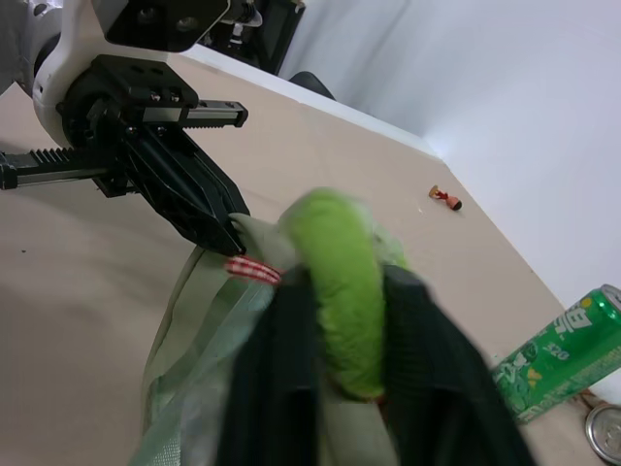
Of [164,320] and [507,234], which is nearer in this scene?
[164,320]

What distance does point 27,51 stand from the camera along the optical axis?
17.7cm

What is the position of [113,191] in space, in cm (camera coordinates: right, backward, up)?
(-9.2, -18.2, 2.0)

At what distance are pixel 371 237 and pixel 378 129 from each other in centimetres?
82.0

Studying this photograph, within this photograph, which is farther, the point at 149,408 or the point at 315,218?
the point at 149,408

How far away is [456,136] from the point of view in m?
0.85

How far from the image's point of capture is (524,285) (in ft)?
1.90

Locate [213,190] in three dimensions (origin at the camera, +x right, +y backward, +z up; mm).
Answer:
(-37, -155, 17)

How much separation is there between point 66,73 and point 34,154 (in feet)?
0.12

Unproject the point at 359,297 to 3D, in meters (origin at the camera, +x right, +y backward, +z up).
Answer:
(0.011, -0.080, -0.013)

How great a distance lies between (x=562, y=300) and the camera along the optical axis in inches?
22.96

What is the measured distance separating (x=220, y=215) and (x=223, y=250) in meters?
0.01

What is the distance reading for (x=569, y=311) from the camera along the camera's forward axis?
12.49 inches

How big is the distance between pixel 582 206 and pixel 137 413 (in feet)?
2.17

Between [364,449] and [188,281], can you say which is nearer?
[364,449]

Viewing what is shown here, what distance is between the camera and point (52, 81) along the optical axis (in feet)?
0.51

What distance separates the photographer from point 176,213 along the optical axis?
0.509ft

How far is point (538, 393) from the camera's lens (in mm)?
323

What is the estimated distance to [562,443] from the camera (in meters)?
0.35

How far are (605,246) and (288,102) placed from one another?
558 mm

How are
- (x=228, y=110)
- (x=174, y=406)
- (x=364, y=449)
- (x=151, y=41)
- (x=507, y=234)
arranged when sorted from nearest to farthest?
(x=364, y=449)
(x=174, y=406)
(x=151, y=41)
(x=228, y=110)
(x=507, y=234)

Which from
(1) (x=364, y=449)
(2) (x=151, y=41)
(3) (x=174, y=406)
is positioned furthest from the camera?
(2) (x=151, y=41)

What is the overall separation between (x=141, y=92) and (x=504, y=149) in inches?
29.13
